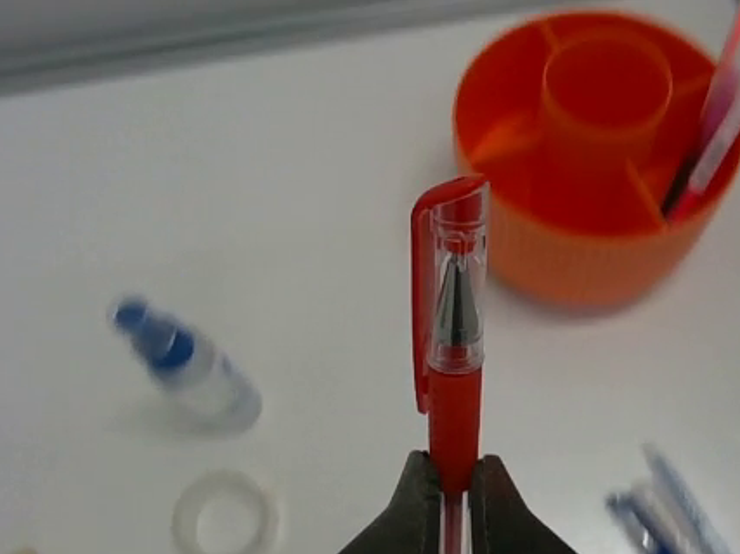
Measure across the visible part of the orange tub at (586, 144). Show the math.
Real span ≈ 15.7 cm
Opposite edges: (560, 14), (644, 291)
Apparent span = √((644 - 560)² + (291 - 14)²) = 289 px
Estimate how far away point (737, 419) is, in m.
0.381
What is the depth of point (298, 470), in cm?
37.5
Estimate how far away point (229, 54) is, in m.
0.497
